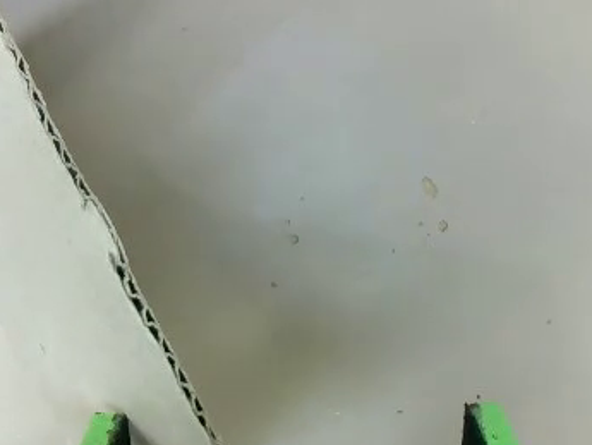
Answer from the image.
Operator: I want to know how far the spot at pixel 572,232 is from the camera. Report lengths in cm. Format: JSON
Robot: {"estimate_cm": 33.9}
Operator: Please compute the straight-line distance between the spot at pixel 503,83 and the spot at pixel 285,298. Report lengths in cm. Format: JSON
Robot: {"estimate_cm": 16.8}
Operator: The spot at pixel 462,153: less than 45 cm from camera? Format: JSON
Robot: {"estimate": true}
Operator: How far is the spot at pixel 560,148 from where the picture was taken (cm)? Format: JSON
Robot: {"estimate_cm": 33.5}
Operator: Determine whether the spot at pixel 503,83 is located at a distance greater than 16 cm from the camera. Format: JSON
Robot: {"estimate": true}
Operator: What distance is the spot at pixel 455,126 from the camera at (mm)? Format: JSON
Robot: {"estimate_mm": 326}
